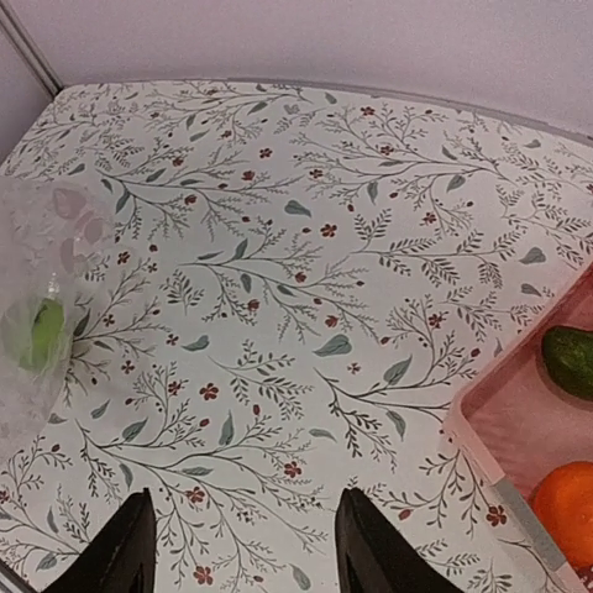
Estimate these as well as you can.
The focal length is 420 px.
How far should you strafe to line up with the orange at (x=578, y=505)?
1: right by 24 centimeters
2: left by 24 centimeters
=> 1
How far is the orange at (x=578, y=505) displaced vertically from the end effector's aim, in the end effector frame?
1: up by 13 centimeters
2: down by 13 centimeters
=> 2
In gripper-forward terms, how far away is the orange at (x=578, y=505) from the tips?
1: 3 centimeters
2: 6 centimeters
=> 2
